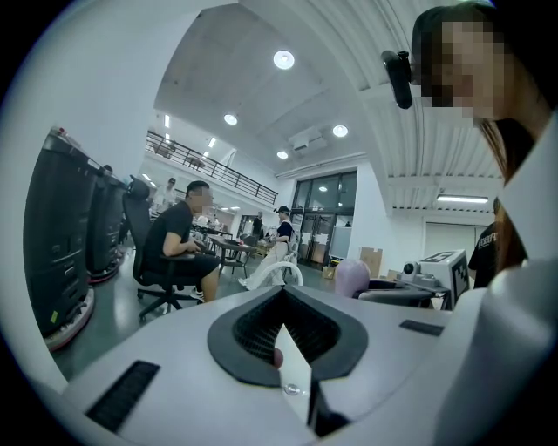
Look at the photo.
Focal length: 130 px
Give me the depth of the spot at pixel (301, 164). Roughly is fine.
~21 ft
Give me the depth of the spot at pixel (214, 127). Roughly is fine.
~16 ft
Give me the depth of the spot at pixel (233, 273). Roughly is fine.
~8 ft
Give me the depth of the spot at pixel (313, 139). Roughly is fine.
~16 ft
